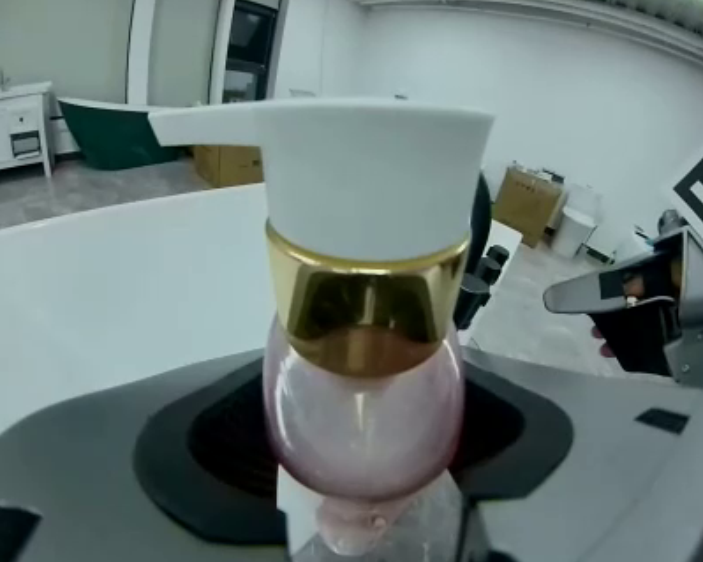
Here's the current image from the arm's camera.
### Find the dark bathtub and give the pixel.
(134, 134)

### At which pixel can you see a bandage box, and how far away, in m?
not visible

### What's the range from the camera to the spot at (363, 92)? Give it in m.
3.63

